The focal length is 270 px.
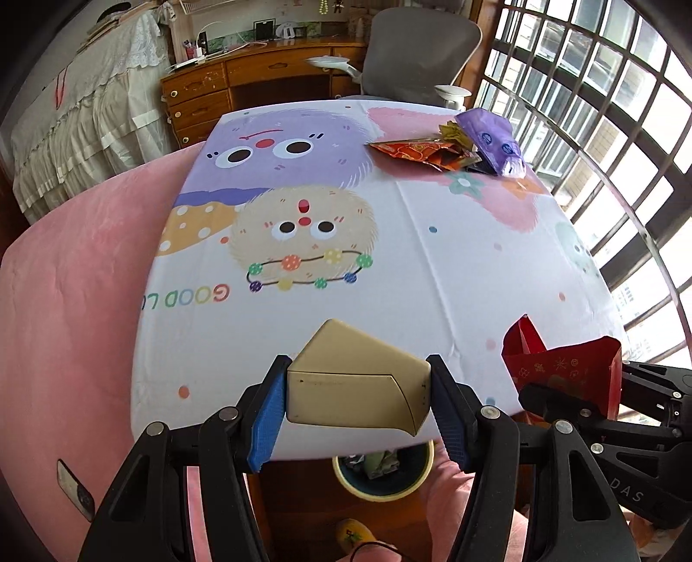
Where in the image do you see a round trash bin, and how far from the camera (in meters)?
[387,479], 0.618 meters

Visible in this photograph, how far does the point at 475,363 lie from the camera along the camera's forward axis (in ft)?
0.749

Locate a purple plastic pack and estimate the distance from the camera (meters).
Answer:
[493, 138], 0.367 meters

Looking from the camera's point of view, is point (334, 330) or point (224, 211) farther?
point (224, 211)

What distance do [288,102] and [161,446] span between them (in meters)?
1.471

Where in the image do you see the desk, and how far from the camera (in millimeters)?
(433, 268), 277 millimeters

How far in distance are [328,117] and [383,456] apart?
2.727 ft

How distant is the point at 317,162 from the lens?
0.359m

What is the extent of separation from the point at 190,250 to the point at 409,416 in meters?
0.297

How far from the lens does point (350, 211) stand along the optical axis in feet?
1.017

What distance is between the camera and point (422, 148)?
34.4 centimetres

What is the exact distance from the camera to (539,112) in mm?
541

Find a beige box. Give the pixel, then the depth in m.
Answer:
(359,389), 0.101 m

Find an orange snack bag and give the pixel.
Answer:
[415,151]

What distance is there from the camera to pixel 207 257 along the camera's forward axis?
26.9cm

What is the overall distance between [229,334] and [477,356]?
0.237 meters

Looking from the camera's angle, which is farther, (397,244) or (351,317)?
(397,244)

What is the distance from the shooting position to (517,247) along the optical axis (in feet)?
1.002

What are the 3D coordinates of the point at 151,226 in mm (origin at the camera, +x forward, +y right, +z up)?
(467, -466, 158)

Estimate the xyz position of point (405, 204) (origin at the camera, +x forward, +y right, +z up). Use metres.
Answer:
(0.323, 0.066, 0.117)

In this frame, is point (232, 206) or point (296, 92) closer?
point (232, 206)

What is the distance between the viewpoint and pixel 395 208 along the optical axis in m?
0.318
